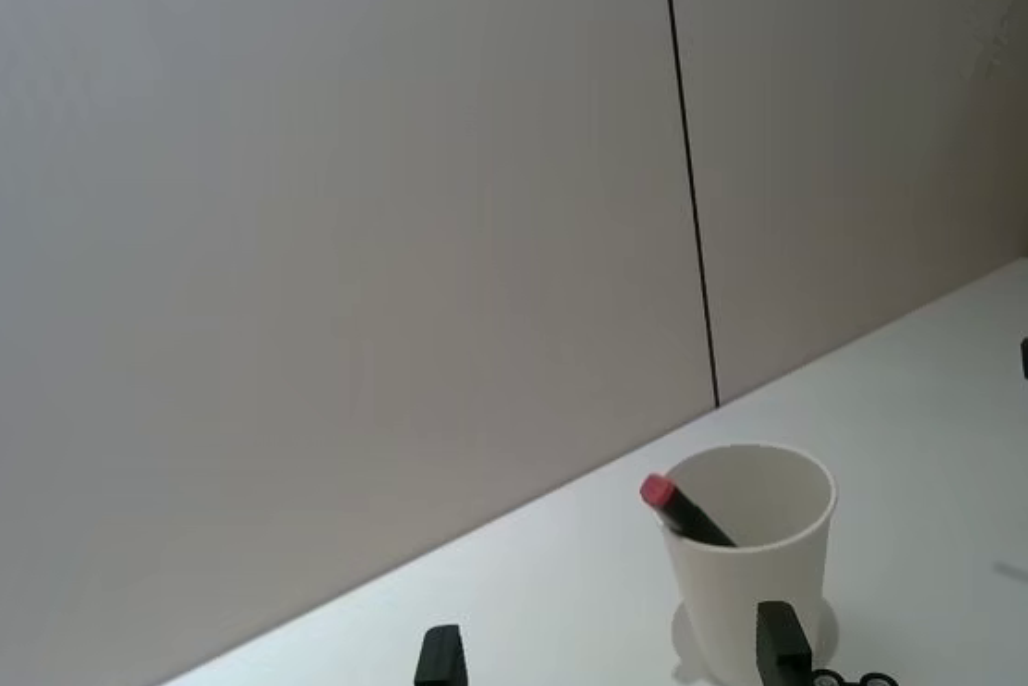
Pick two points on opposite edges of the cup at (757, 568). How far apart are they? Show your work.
Actual size ~ 7.5 cm
Edge pixels: (671, 559), (822, 576)
Size in the image = sqrt((822 - 671)**2 + (576 - 559)**2) = 152 px
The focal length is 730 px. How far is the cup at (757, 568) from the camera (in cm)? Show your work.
Distance = focal length * actual size / size in the image = 730 * 7.5 / 152 = 36.0 cm
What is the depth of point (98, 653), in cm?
44.1
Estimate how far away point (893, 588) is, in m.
0.446
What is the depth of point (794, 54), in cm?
56.4
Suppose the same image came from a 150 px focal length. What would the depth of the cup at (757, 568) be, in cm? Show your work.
Distance = focal length * actual size / size in the image = 150 * 7.5 / 152 = 7.4 cm
